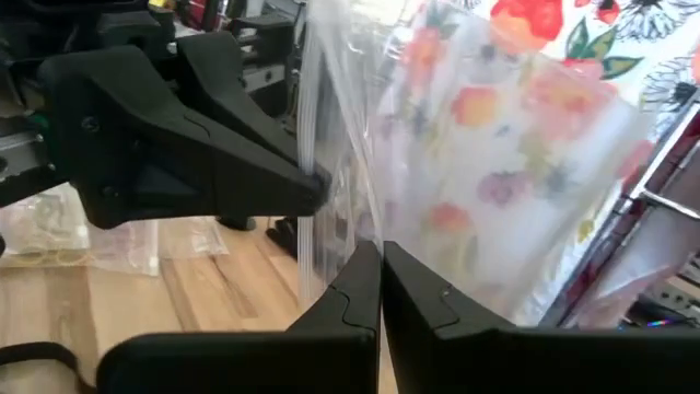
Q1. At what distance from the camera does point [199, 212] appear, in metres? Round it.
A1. 0.13 m.

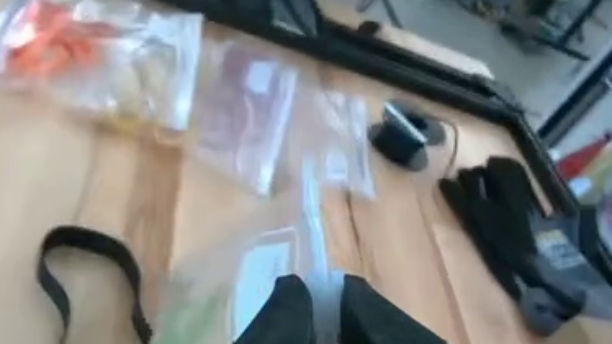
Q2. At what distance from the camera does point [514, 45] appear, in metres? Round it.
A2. 3.89 m.

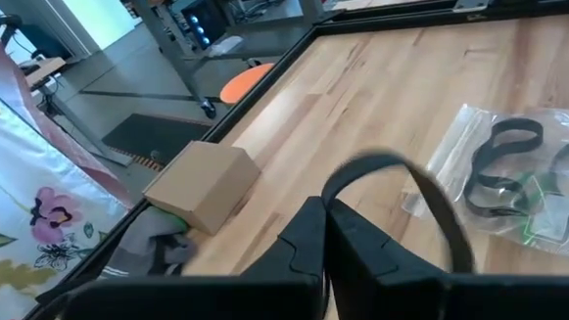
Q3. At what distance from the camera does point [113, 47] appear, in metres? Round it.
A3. 5.50 m.

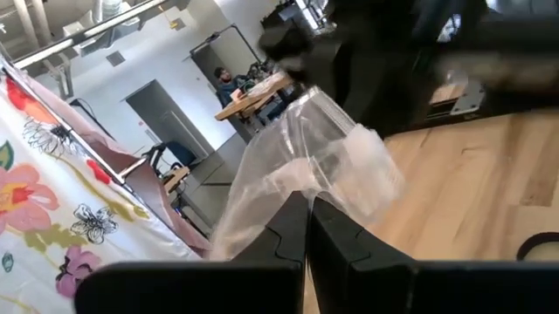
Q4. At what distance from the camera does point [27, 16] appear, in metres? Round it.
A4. 3.12 m.

